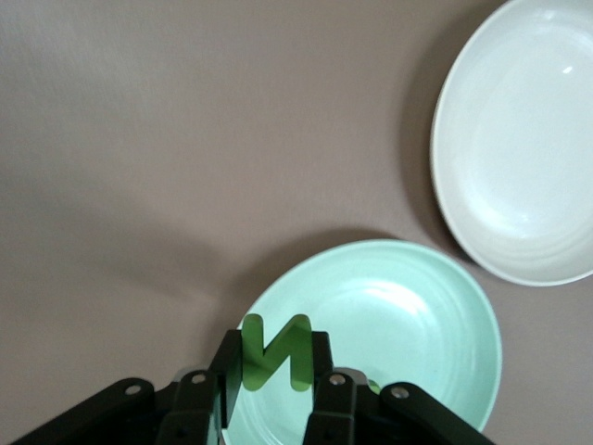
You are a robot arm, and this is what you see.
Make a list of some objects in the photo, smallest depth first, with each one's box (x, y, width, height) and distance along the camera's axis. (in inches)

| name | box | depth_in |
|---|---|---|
| mint green plate | [224, 240, 278, 205] | 10.0 |
| white plate | [431, 0, 162, 286] | 10.1 |

